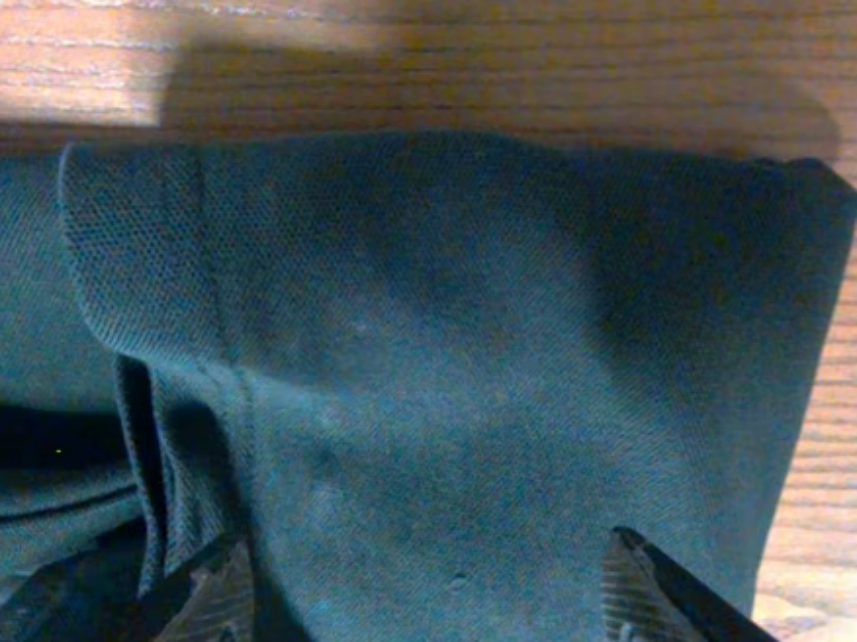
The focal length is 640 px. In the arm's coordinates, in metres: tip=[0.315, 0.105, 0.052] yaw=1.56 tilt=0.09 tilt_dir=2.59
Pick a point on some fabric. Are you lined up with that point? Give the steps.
Fabric: at (464, 335)
Going straight down, the gripper lands at: (413, 451)
Gap right in the picture ≈ 0.009 m
Gap up in the picture ≈ 0.027 m
Picture right, in the arm's axes = (cos(yaw), sin(yaw)) = (cos(1.56), sin(1.56)) = (0.011, 1.000)
Picture up, in the arm's axes = (-sin(yaw), cos(yaw)) = (-1.000, 0.011)
Move = gap right × picture right + gap up × picture up = 0.009 × (0.011, 1.000) + 0.027 × (-1.000, 0.011) = (-0.027, 0.009) m
Goal = tip + move = (0.315, 0.105) + (-0.027, 0.009) = (0.288, 0.114) m
Distance to move = √((-0.027)² + 0.009²) = 0.028 m
Lined up (within 0.02 m)? 0.028 ≥ 0.02, so no
